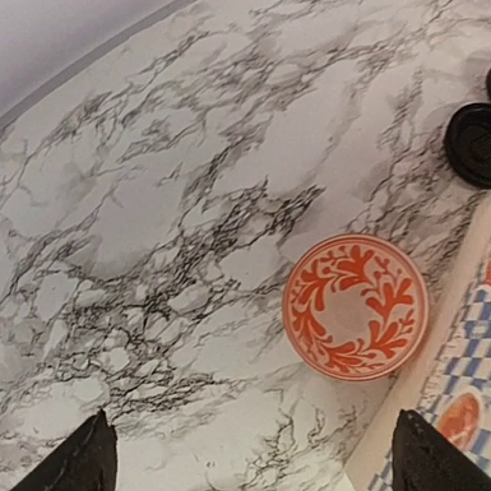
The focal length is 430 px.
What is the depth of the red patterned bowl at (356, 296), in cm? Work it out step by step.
Actual size ~ 11.3 cm
Opposite edges: (355, 235), (355, 379)
Apparent size = 379 - 235 = 144 px
Depth = focal length * actual size / apparent size = 430 * 11.3 / 144 = 33.7 cm
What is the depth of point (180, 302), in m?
0.390
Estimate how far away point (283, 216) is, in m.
0.409
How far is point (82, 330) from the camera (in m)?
0.390
